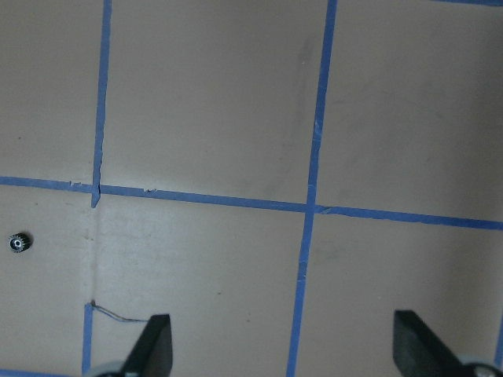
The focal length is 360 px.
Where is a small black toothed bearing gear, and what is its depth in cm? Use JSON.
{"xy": [20, 241], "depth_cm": 41.6}
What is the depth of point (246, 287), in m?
0.422
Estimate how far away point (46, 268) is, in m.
0.427
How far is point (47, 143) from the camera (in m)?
0.412
